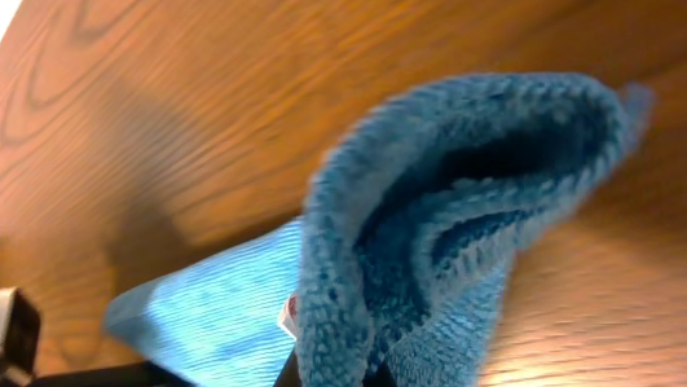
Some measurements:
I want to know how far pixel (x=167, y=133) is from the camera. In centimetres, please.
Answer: 26.3 cm or so.
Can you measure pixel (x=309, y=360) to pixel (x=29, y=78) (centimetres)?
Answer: The distance is about 46.4 cm.
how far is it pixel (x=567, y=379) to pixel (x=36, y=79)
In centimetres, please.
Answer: They're about 47.1 cm apart.
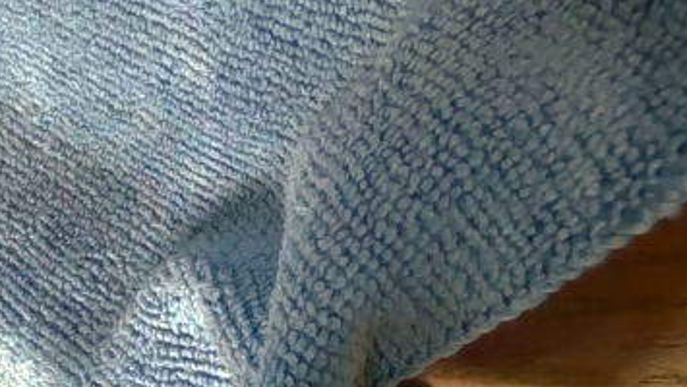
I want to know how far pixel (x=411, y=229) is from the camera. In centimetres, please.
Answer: 8.6 cm or so.
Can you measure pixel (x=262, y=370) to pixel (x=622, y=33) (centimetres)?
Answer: The distance is about 6.1 cm.
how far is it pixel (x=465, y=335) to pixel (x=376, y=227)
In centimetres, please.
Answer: They're about 2.0 cm apart.
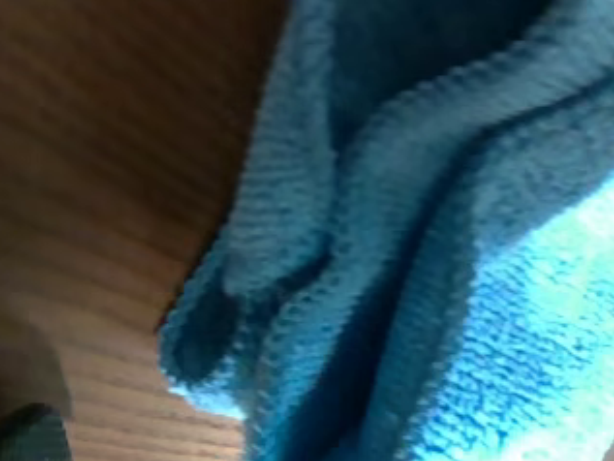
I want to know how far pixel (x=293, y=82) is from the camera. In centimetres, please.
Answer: 7.7 cm or so.
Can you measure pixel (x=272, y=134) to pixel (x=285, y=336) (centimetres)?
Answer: The distance is about 2.9 cm.
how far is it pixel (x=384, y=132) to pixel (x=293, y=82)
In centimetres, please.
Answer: They're about 1.4 cm apart.
